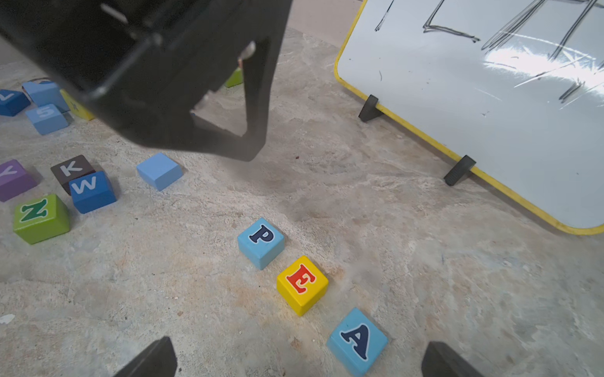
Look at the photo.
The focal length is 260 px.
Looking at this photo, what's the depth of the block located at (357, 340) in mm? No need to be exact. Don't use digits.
one hundred seventy millimetres
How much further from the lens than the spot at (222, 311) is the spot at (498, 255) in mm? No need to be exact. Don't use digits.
fifty-two millimetres
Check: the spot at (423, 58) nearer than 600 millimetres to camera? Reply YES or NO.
YES
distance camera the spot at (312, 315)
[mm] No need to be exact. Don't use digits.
one hundred ninety-seven millimetres
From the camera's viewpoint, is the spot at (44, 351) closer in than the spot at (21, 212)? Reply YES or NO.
YES
